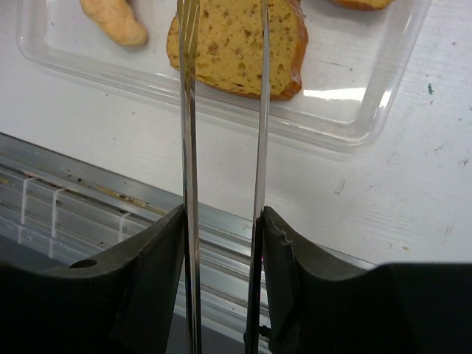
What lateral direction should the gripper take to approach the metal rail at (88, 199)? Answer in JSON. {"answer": "left"}
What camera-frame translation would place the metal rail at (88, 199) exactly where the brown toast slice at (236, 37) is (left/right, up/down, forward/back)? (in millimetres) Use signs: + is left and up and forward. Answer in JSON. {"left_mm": -179, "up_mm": 139, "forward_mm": -114}
